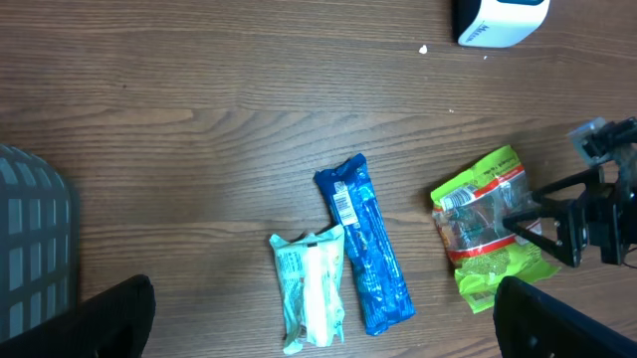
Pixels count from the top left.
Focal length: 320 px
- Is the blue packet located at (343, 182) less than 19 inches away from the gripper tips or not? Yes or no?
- Yes
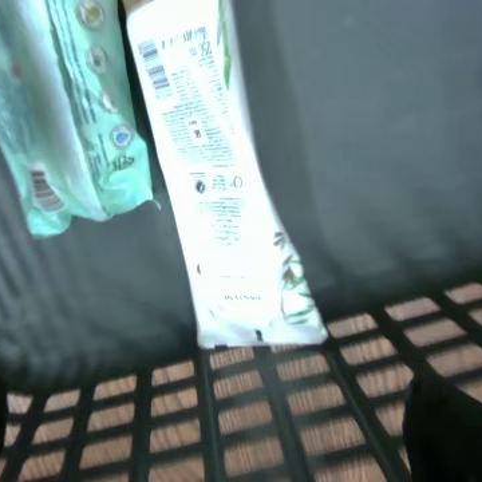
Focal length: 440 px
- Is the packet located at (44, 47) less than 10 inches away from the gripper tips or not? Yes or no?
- Yes
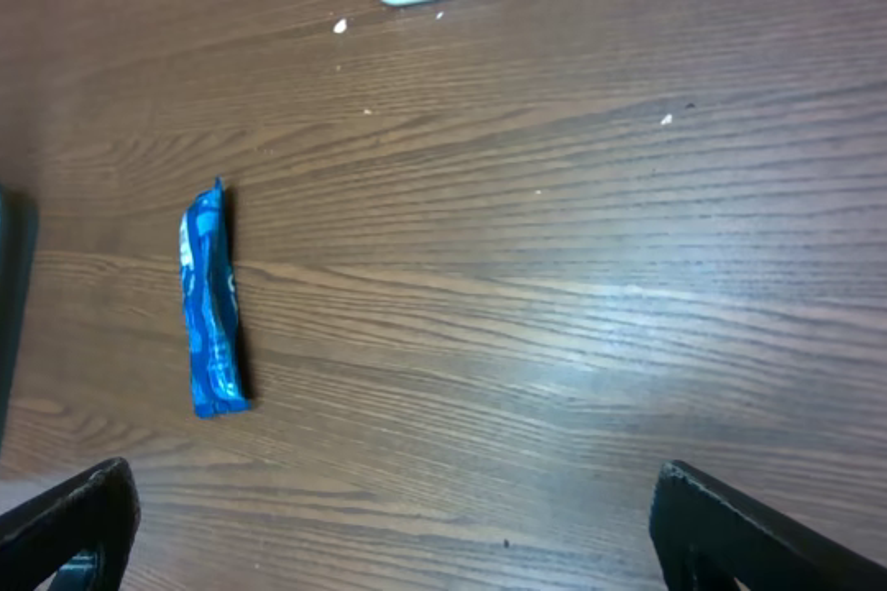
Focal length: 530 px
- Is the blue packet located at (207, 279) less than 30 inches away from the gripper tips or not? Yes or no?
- Yes
